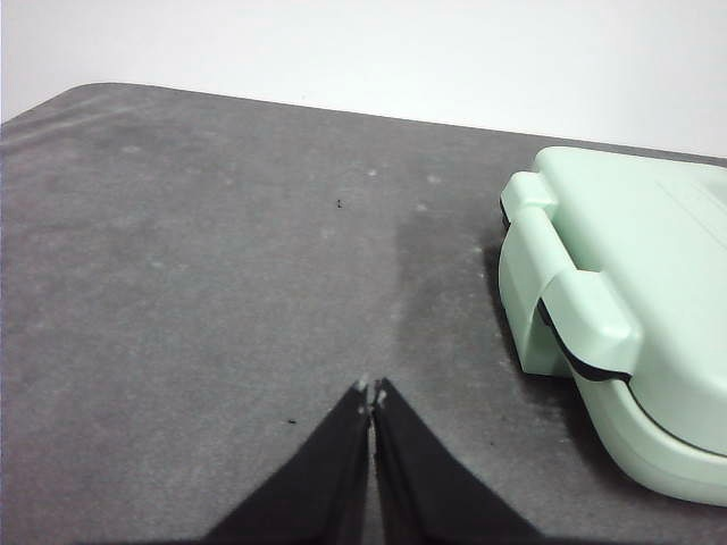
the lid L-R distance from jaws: 0.148 m right
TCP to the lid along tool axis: 0.176 m
